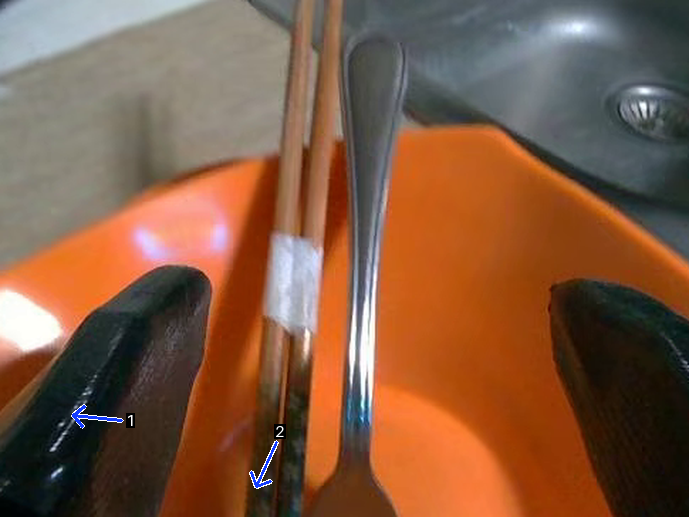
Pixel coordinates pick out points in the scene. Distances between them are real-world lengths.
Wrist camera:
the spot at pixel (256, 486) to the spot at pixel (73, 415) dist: 77 mm.
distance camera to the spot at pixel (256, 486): 128 mm.
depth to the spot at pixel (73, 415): 60 mm.
